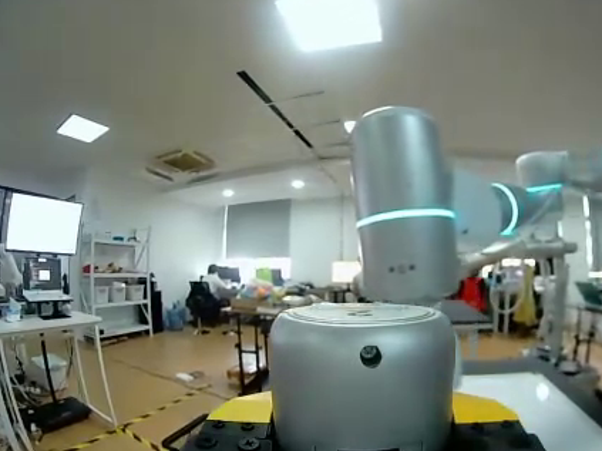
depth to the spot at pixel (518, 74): 71.6 in
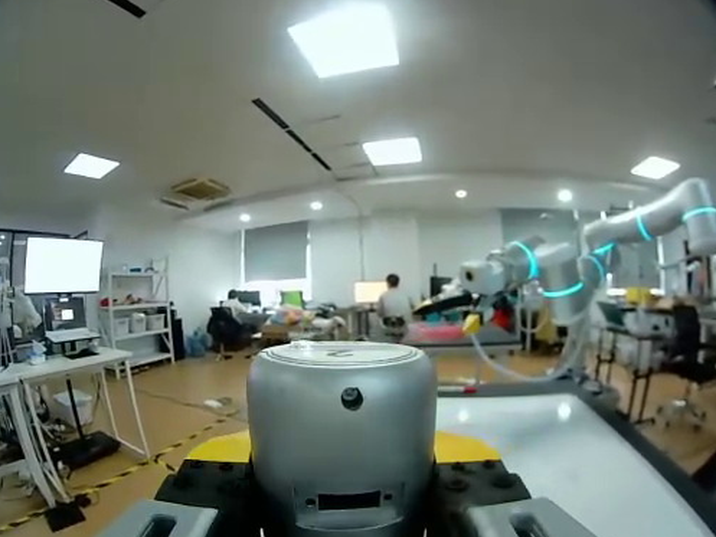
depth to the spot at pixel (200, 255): 207.5 in
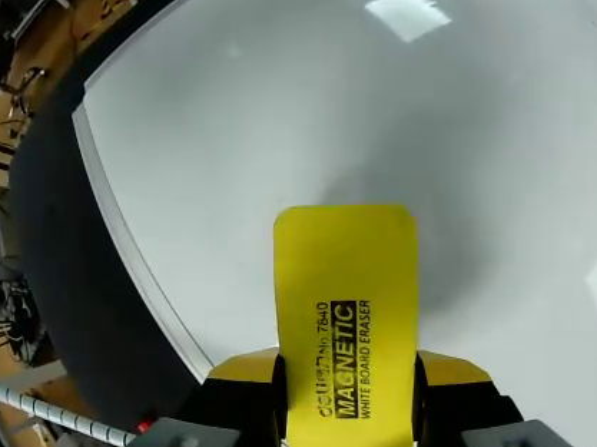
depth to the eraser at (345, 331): 3.5 in
